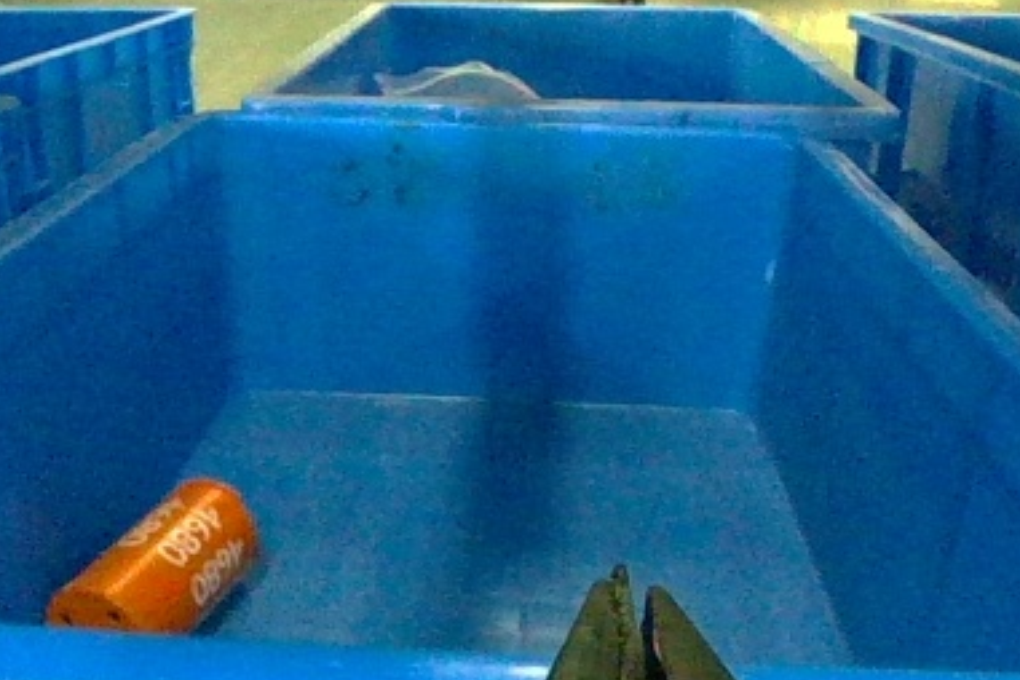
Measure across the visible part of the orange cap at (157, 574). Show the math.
Real size ≈ 4.5 cm
Opposite edges: (124, 536), (199, 623)
Size in the image = √((199 - 124)² + (623 - 536)²) = 115 px
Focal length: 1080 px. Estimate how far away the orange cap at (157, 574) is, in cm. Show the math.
Distance from the camera = focal length · real size / size in the image = 1080 · 4.5 / 115 = 42.3 cm
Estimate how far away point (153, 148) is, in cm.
48.1
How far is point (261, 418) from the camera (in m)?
0.579
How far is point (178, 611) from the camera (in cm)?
40.3
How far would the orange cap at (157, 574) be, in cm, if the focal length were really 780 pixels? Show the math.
Distance from the camera = focal length · real size / size in the image = 780 · 4.5 / 115 = 30.5 cm
